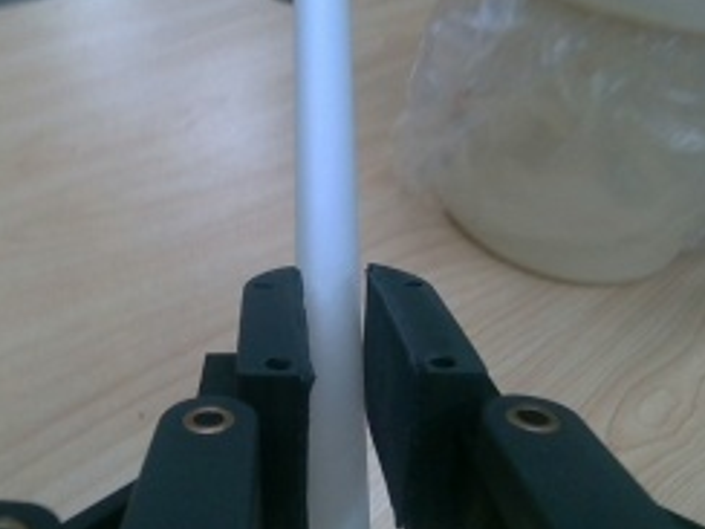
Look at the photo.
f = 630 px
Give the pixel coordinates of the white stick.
column 327, row 229
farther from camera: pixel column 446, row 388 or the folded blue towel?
The camera can't see the folded blue towel from here.
